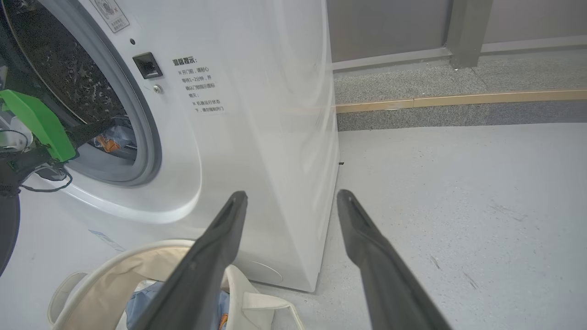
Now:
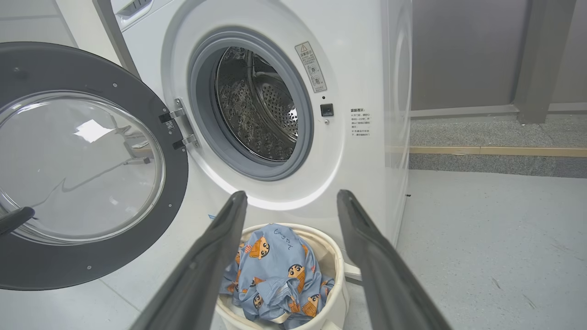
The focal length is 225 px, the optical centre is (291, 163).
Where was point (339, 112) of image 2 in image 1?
[166, 68]
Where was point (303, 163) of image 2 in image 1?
[160, 156]
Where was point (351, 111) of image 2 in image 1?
[175, 64]
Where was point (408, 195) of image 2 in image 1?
[340, 163]
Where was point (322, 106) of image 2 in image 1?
[137, 59]
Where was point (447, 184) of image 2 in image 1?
[381, 145]
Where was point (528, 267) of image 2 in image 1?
[466, 235]
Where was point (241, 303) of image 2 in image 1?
out of view
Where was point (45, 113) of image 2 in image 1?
out of view
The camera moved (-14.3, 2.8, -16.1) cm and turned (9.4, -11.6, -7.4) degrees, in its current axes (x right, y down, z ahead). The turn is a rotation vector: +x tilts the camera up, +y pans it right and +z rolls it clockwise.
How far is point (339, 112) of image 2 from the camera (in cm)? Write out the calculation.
Match in image 1: (166, 68)
Lens distortion: small
With the camera's turn undone = (166, 68) rotated by (-9.4, 11.6, 7.4) degrees = (234, 104)
Disparity in x = 234 - 339 = -105 px
Pixels from centre = 234 - 291 = -57 px
Depth = (focal length * move right - pixels from centre * move ahead) / disparity = (225 * (-14.3) - (-57) * (-16.1)) / (-105) = (-3217.5 - 917.7) / (-105) = -4135.2 / (-105) = 39.4 cm
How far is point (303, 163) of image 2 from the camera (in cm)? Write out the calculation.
Match in image 1: (160, 156)
Lens distortion: small
With the camera's turn undone = (160, 156) rotated by (-9.4, 11.6, 7.4) degrees = (214, 179)
Disparity in x = 214 - 303 = -89 px
Pixels from centre = 214 - 291 = -77 px
Depth = (focal length * move right - pixels from centre * move ahead) / disparity = (225 * (-14.3) - (-77) * (-16.1)) / (-89) = (-3217.5 - 1239.7) / (-89) = -4457.2 / (-89) = 50.1 cm
